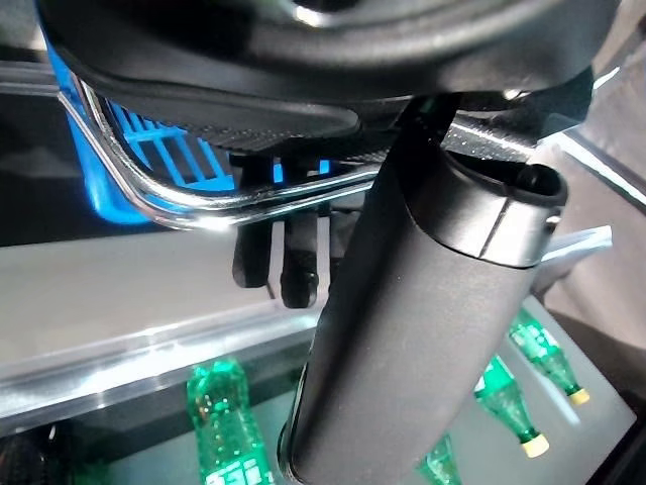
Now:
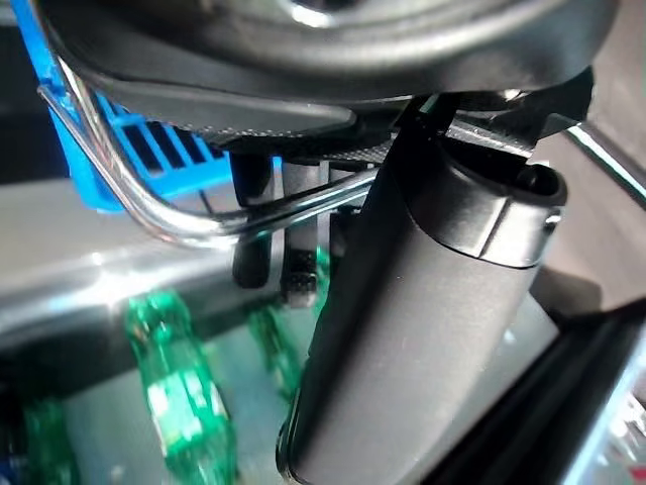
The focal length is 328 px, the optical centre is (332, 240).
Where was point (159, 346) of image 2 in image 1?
[218, 415]
